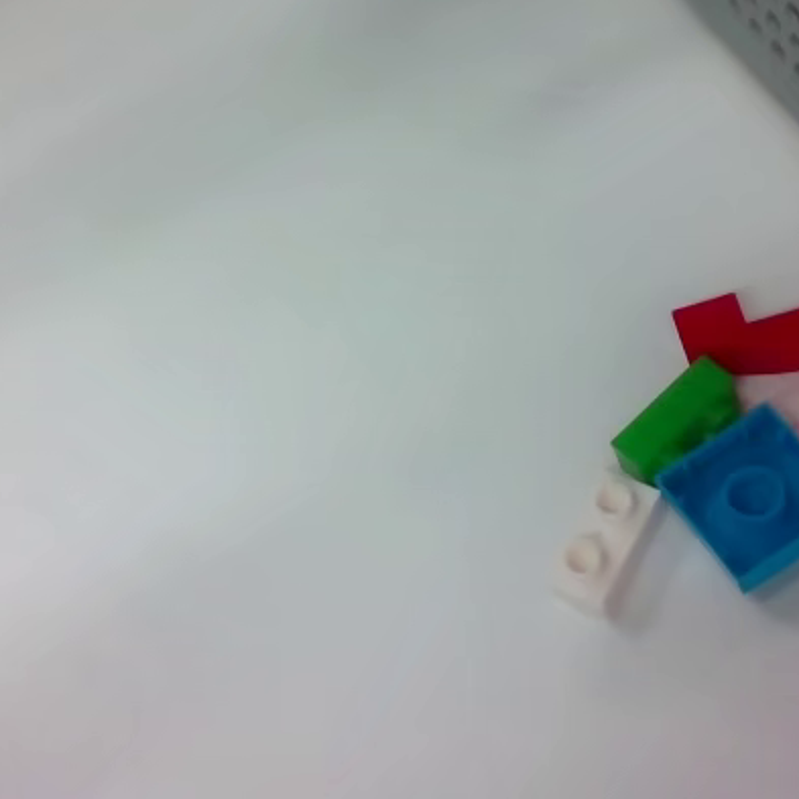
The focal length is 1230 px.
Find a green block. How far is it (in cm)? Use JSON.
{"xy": [698, 407], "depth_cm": 29.4}
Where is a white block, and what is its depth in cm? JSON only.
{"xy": [598, 556], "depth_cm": 29.6}
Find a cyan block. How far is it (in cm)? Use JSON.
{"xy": [753, 493], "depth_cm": 28.0}
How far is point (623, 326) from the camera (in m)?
0.33
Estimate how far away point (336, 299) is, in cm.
37.2
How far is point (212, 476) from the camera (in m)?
0.36
